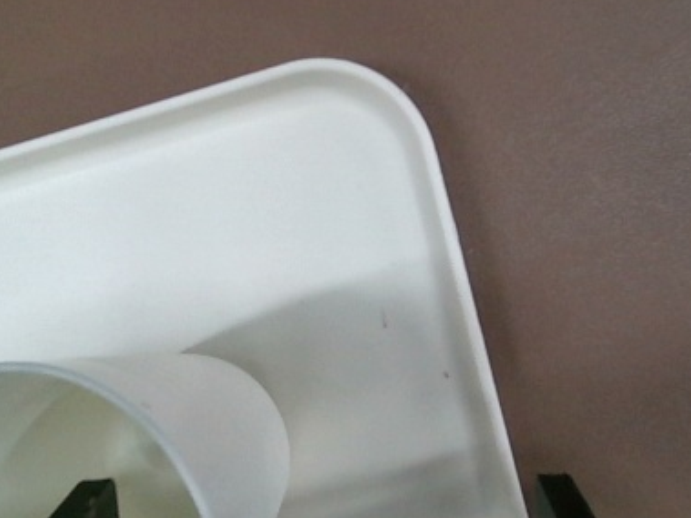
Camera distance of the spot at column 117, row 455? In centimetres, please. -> 20.8 centimetres.
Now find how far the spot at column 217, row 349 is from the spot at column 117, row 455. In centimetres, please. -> 4.2 centimetres.
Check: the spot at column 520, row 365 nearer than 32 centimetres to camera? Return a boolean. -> True
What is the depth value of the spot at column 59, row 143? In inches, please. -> 8.2 inches.
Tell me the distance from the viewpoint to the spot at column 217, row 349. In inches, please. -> 8.2 inches.
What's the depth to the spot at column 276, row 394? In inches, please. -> 8.1 inches.
